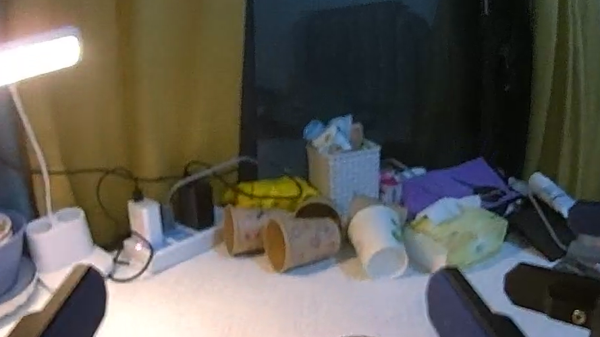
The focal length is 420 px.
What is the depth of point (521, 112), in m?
1.14
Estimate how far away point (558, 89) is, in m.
1.06
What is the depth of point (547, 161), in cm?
111.7
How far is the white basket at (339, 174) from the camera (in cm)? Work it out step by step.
Real span ≈ 11.8 cm
Opposite edges: (311, 183), (379, 175)
Span in pixels = √((379 - 311)² + (183 - 175)²) = 68 px
Depth = focal length · real span / span in pixels = 420 · 11.8 / 68 = 72.9 cm
